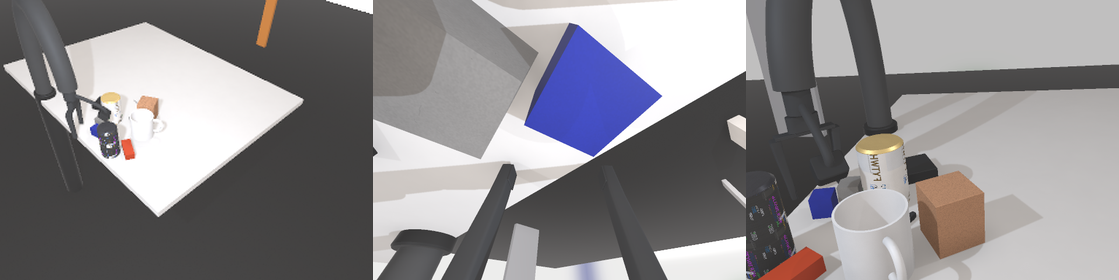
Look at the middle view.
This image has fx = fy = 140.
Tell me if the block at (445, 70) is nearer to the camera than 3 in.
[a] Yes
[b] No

a

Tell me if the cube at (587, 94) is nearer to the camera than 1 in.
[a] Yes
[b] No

b

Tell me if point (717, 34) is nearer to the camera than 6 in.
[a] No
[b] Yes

b

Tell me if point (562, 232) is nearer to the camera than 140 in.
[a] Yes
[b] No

a

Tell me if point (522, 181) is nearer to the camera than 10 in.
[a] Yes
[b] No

a

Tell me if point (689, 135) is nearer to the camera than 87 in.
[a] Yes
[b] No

a

